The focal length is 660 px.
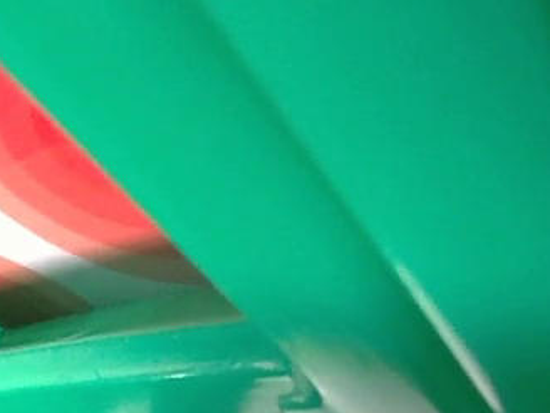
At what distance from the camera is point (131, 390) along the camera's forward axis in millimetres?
72

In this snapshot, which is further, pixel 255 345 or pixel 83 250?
pixel 83 250

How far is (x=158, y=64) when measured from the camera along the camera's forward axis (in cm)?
3.7

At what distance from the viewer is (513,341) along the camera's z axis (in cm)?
4.2

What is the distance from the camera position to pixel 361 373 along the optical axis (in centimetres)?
5.0

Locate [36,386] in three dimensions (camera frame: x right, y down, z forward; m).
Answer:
(-0.030, 0.022, 0.079)

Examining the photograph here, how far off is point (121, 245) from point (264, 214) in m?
0.056

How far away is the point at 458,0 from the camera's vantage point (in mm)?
32

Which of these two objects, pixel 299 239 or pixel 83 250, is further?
pixel 83 250

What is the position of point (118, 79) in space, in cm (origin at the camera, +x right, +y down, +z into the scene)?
(-0.9, -0.7, 3.8)

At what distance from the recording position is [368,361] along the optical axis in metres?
0.049

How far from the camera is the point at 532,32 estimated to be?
3.2 centimetres

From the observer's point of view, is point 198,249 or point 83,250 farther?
point 83,250

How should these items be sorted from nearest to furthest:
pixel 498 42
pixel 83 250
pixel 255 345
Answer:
pixel 498 42
pixel 255 345
pixel 83 250

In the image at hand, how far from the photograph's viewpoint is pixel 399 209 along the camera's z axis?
0.039 meters

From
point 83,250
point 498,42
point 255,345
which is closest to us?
point 498,42

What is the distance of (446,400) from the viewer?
5.0 cm

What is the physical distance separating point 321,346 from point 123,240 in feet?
0.167

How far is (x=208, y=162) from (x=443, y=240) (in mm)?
15

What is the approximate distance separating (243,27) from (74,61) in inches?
0.41

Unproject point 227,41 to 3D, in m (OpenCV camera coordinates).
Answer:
(-0.002, -0.008, 0.035)
